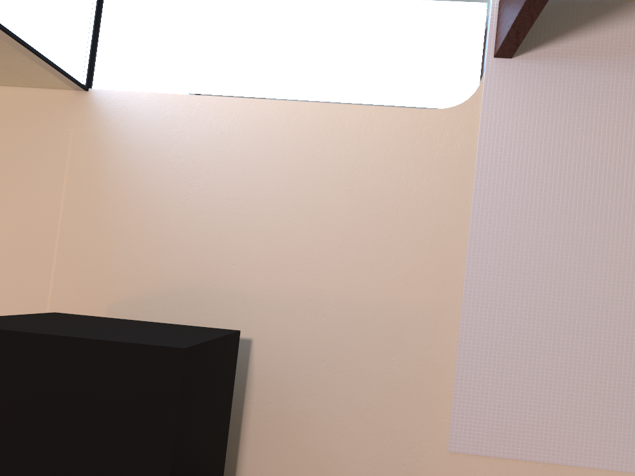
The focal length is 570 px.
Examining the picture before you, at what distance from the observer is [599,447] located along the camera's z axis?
105 inches

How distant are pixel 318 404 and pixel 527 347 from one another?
41.2 inches

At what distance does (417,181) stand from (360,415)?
1.19 metres

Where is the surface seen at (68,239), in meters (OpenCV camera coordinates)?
(-1.29, 0.01, 2.97)

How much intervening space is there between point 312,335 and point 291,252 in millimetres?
425

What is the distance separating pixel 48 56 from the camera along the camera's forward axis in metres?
2.78

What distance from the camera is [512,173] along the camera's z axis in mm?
2824

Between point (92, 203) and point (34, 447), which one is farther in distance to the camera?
point (92, 203)

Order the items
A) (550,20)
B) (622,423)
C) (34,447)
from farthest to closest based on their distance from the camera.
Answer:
(550,20) → (622,423) → (34,447)

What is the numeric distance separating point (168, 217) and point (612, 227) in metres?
2.18

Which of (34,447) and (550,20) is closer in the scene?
(34,447)

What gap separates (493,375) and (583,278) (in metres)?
0.63

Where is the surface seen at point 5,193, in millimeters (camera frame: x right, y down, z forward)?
(-1643, -231, 3024)

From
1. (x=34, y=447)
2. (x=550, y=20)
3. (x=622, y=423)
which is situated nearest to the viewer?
(x=34, y=447)

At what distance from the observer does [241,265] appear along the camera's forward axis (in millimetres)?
2881

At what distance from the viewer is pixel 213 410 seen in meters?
2.19

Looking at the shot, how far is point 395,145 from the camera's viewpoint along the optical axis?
2895 mm

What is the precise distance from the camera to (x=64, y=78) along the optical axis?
2.90 m

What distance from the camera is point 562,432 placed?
269 cm

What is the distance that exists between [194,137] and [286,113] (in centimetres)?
49

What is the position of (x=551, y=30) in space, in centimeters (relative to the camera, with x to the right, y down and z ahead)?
(117, -103, 292)

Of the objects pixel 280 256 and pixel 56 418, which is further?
pixel 280 256

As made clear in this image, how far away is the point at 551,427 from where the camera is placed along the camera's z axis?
270 centimetres
